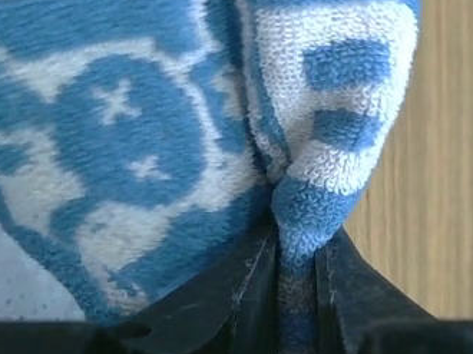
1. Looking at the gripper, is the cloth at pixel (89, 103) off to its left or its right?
left
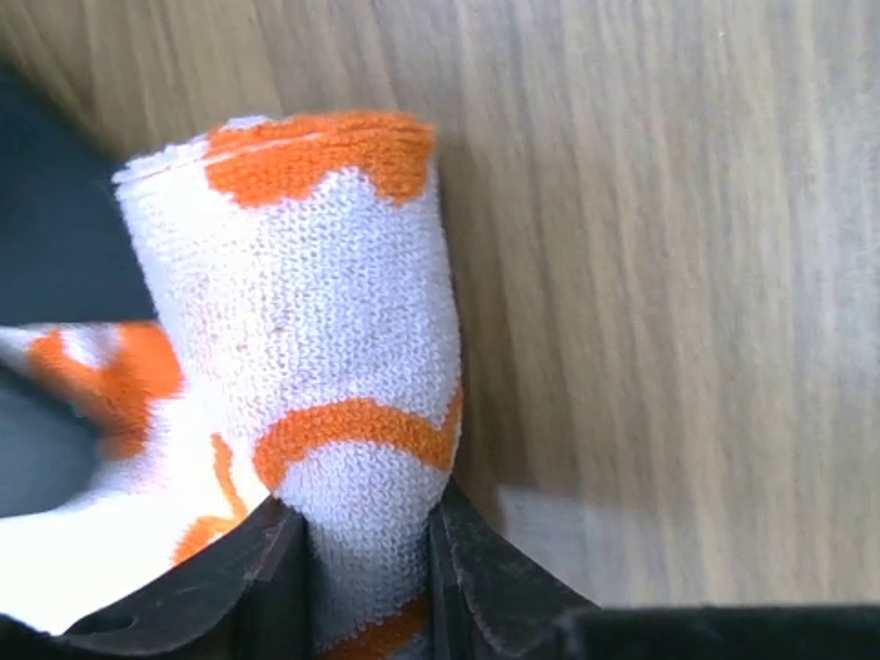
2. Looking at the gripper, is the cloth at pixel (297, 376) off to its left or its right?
left
